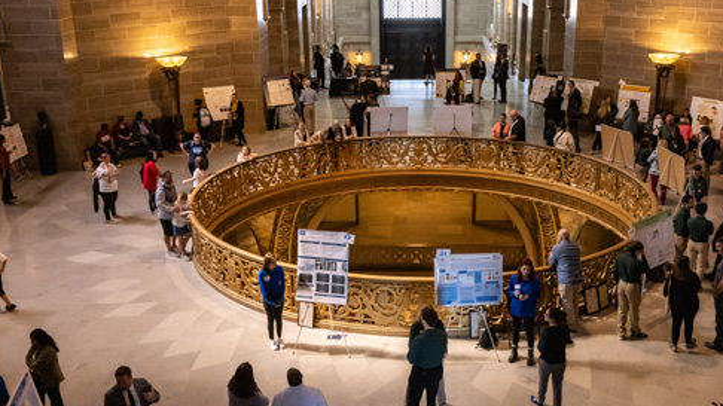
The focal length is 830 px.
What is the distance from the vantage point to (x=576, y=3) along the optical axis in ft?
68.2

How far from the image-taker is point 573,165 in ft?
51.6

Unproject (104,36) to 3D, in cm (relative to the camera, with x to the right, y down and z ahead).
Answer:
(-581, -378, 1935)

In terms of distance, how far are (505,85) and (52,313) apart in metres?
16.6

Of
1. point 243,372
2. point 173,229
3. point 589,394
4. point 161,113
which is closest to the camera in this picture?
point 243,372

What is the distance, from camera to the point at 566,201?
16.0 meters

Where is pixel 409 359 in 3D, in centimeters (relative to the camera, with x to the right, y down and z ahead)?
(48, 155, 818)

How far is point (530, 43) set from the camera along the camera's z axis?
26391 mm

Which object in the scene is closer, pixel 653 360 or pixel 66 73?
pixel 653 360

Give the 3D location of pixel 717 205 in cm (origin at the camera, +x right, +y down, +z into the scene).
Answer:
(672, 5, 1523)

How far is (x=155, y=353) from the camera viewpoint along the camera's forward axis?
10.4 m

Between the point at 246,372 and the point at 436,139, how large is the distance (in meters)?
10.8

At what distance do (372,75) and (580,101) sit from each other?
31.2 ft

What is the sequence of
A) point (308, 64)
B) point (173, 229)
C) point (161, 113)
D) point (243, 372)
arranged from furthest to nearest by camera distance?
point (308, 64) > point (161, 113) > point (173, 229) > point (243, 372)

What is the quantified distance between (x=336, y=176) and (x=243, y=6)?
248 inches

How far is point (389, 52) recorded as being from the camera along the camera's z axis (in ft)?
122

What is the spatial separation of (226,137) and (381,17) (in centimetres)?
1712

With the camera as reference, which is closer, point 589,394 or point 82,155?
point 589,394

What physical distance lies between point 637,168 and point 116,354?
10649 mm

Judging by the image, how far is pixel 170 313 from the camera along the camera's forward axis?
1162 cm

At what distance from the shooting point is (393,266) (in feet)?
74.3

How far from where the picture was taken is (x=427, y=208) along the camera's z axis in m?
24.2

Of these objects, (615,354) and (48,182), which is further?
(48,182)
